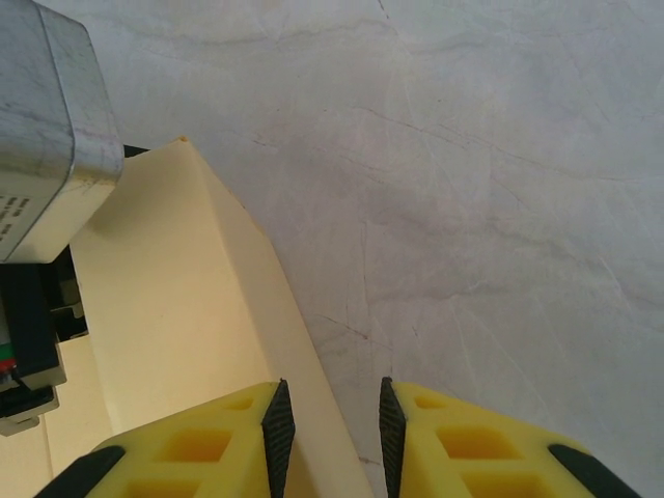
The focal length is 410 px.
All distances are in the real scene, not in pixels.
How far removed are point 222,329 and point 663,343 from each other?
0.182 m

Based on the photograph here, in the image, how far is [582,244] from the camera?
18.8 cm

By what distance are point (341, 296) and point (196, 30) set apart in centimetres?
20.9

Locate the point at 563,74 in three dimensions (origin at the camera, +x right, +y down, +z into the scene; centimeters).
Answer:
(12.5, -9.3, 21.3)

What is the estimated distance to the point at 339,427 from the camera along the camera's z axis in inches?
6.69

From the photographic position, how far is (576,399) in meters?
0.171

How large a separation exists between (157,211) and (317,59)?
170 mm

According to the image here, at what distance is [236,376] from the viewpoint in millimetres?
105

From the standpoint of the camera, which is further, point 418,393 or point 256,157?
point 256,157

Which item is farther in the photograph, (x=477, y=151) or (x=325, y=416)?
(x=477, y=151)

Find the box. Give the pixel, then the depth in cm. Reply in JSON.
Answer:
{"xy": [176, 301], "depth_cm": 11.2}

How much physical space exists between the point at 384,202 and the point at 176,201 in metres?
0.119

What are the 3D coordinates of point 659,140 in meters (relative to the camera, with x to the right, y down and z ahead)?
(0.160, -0.053, 0.194)

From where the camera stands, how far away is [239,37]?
264 millimetres

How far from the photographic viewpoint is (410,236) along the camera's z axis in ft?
0.672

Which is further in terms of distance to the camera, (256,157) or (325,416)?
(256,157)

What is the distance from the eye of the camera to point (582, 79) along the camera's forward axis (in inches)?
8.28

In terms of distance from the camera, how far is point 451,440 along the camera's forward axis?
2.75 inches
